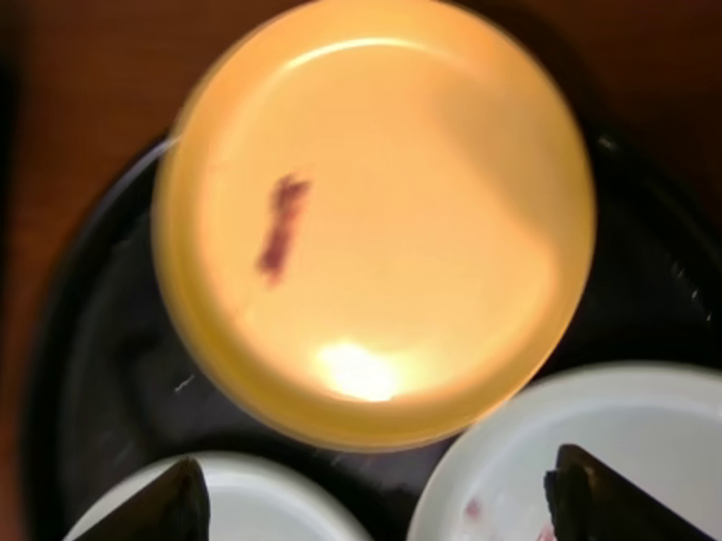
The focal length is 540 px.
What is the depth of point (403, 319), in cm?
23.6
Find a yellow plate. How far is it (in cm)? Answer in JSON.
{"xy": [375, 219], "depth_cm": 23.6}
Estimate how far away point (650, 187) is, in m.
0.207
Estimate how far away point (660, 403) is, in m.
0.199
